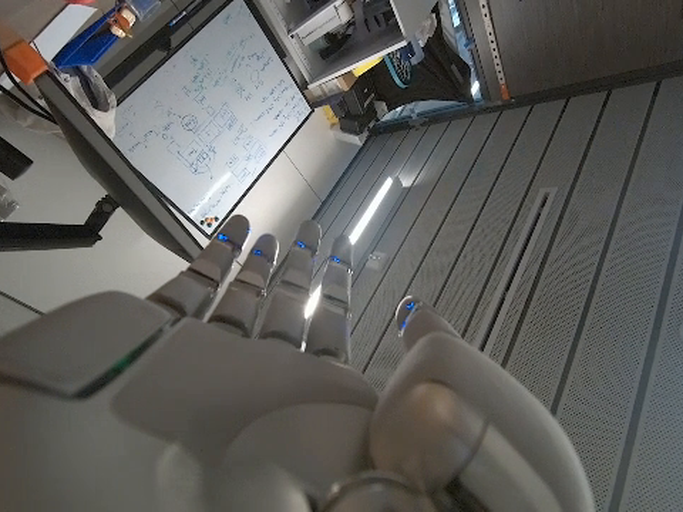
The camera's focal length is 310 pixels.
Input: Tell me the distance from the camera to point 551,305. I need it in cm.
Output: Looks like 130 cm.
Input: i need the depth for point 596,56
I need it in cm.
Output: About 169 cm from the camera.
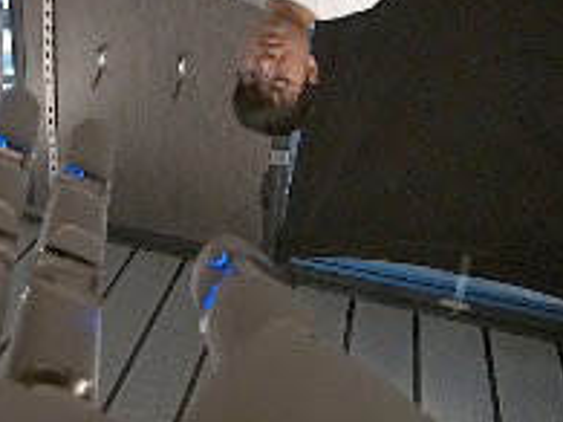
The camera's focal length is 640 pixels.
Input: Tell me the distance from the camera to point 142,336. I need it in cm.
Output: Looks like 199 cm.
Input: i need the depth for point 365,221
I need it in cm.
Output: About 221 cm from the camera.
